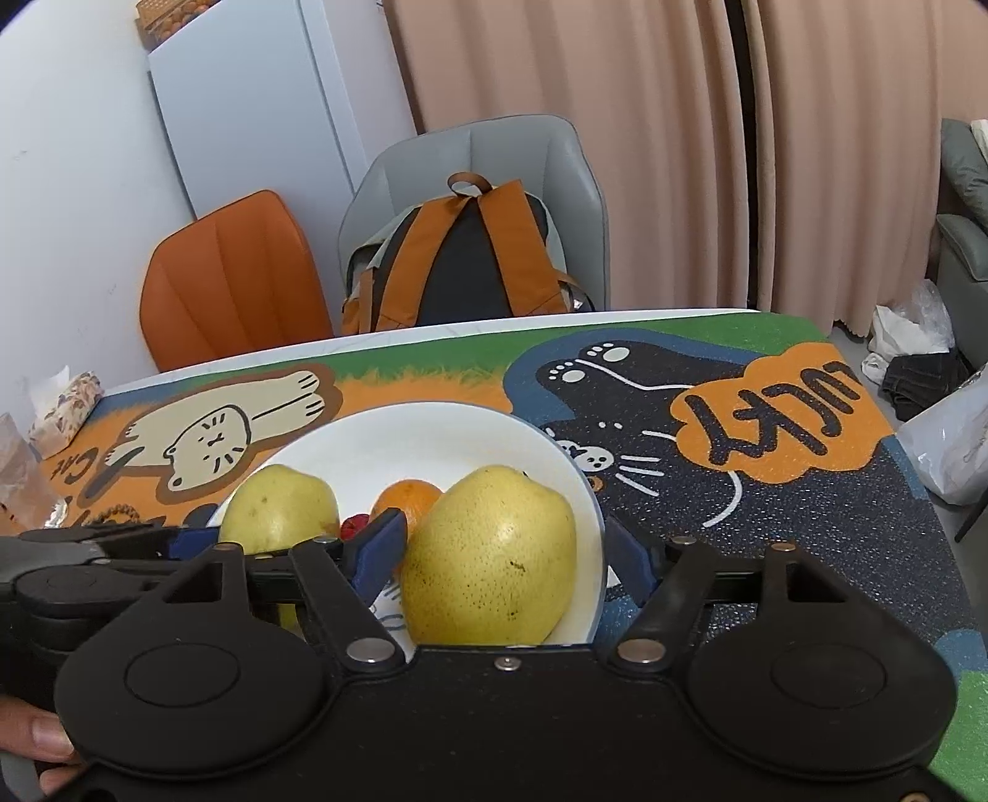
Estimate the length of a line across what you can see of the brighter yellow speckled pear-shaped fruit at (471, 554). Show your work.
True size ≈ 5.1 cm
Edges: (406, 554), (575, 554)
Apparent size = 575 - 406 = 169 px
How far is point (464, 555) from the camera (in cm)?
12.3
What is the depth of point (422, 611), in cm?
12.2
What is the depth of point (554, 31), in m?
0.96
